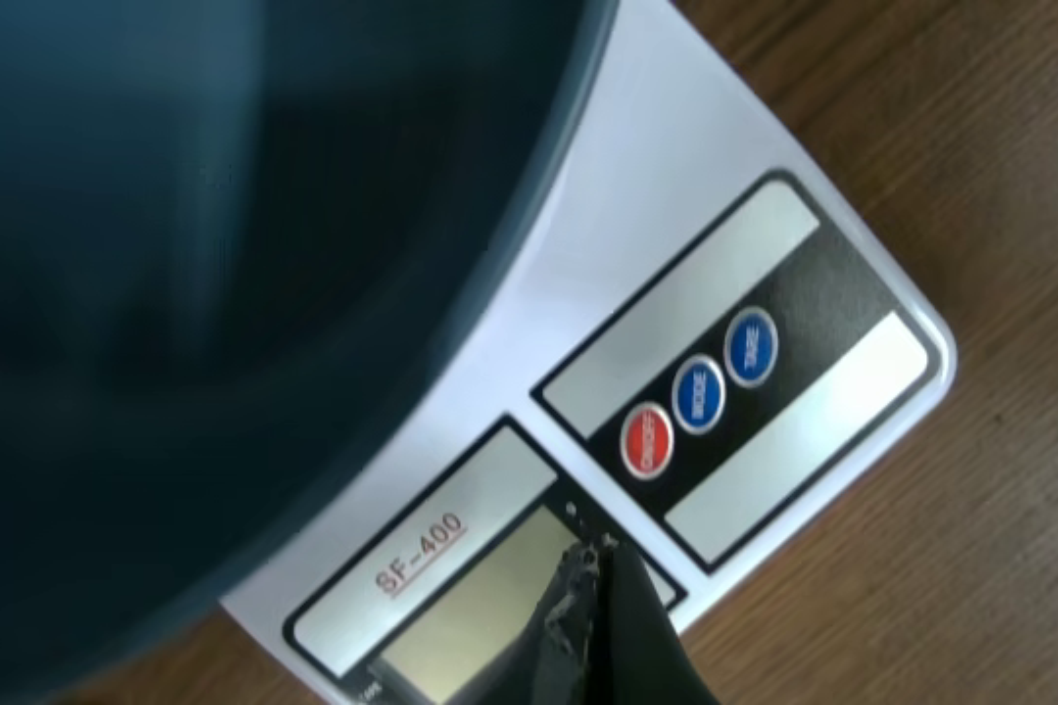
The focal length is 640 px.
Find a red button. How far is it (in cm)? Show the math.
Pixel: (647, 441)
Endpoints: (647, 406), (647, 478)
Apparent span = 478 - 406 = 72 px
Physical span ≈ 1.5 cm
Distance from the camera = focal length * physical span / apparent span = 640 * 1.5 / 72 = 13.3 cm
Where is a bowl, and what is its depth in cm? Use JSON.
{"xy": [243, 235], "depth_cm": 11.3}
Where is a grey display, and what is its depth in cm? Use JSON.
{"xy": [479, 617], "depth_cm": 13.6}
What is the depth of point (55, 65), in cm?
11.2
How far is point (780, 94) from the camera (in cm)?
14.6
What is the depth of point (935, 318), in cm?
13.3
